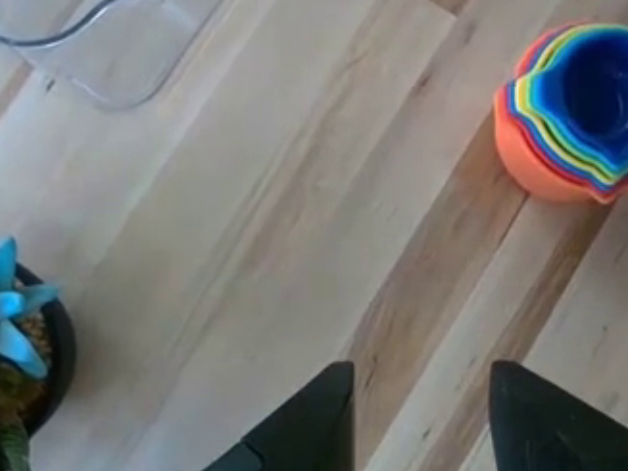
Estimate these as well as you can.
Question: By how much should the gripper move forward to bring its tips level with the nested measuring cups at x=596, y=110, in mm? Roughly is fine.
Answer: 211 millimeters

Question: How far do I need to slide sideways to line up with the nested measuring cups at x=596, y=110, in mm? Roughly is fine.
Answer: right: 96 millimeters

